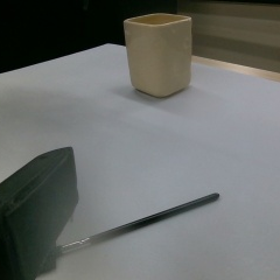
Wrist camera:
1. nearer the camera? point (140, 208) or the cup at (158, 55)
point (140, 208)
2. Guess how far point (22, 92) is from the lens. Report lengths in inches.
18.4
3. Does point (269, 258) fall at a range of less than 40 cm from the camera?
Yes.
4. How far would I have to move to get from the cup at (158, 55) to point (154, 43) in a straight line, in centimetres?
1.6
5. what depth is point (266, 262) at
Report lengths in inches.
6.6
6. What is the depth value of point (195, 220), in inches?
8.1
